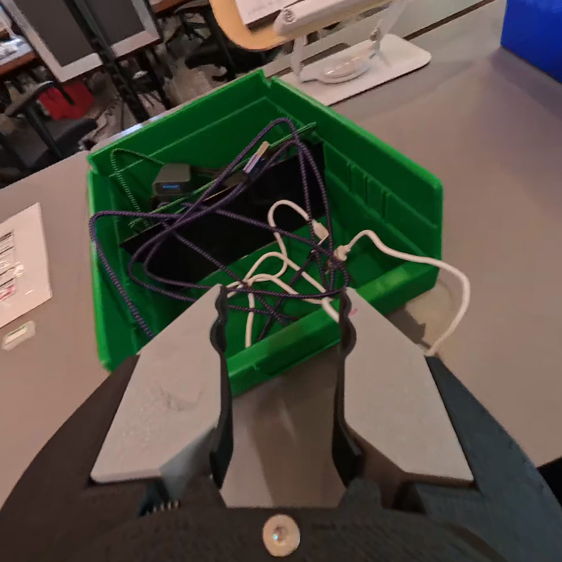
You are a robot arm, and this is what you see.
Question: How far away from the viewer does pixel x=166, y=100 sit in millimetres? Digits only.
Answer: 2343

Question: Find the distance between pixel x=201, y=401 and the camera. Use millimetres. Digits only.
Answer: 74

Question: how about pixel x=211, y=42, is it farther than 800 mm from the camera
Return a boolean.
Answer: true

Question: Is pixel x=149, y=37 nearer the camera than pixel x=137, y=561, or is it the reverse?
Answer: pixel x=137, y=561

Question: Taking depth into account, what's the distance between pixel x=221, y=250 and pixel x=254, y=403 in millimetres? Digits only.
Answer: 151

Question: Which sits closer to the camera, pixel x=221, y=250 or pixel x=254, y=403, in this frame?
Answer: pixel x=254, y=403

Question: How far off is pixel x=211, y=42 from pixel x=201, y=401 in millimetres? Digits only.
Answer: 2280

